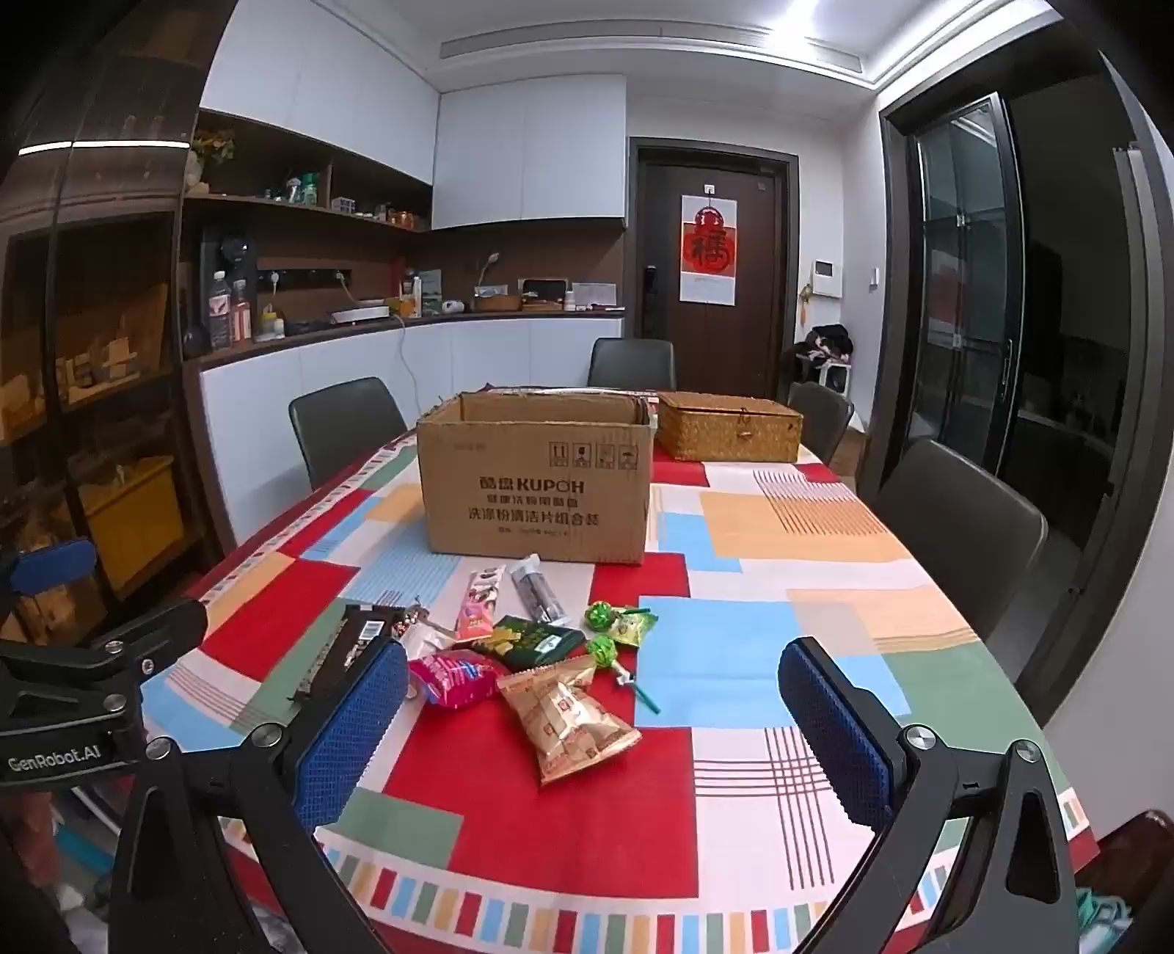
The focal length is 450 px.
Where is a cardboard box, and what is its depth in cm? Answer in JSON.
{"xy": [548, 475], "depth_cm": 42.9}
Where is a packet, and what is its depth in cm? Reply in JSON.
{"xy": [572, 733], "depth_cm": 24.8}
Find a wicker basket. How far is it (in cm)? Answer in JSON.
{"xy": [698, 425], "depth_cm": 76.2}
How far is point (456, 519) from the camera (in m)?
0.458
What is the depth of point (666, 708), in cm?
29.6
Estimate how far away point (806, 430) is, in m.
0.991
